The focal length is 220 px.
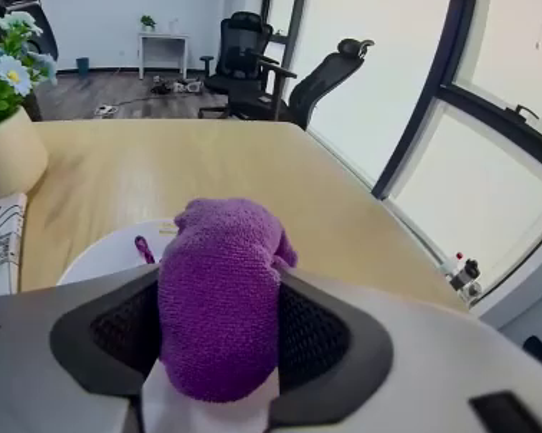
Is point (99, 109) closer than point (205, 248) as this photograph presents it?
No

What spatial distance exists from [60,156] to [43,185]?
0.061 meters

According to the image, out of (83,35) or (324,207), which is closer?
(324,207)

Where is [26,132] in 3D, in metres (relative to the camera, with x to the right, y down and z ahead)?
(-0.244, -0.071, 0.121)

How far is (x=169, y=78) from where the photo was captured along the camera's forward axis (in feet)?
8.692

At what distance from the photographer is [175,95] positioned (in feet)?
7.646

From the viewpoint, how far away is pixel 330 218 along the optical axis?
23.6cm

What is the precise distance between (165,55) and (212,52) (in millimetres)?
848

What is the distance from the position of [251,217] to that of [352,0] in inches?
85.16

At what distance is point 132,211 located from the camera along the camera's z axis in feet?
0.579

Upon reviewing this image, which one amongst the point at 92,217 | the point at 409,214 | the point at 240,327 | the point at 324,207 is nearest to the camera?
the point at 240,327

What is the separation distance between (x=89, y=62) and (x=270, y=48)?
3.072 m

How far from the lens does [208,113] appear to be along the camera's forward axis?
2.175 metres

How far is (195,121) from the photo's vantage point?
0.336 m

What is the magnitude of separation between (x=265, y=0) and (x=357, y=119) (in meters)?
2.332

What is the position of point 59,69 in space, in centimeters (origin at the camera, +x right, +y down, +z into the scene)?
(-352.6, -234.5, 197.9)

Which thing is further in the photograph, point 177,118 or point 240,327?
point 177,118

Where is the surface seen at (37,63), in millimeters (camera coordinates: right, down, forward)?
(-220, -136, 96)

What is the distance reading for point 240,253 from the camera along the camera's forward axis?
8.2 cm

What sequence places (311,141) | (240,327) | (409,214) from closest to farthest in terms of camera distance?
1. (240,327)
2. (311,141)
3. (409,214)

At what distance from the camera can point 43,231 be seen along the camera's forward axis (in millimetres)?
127

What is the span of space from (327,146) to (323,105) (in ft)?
1.339

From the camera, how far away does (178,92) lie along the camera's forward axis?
241.4 centimetres
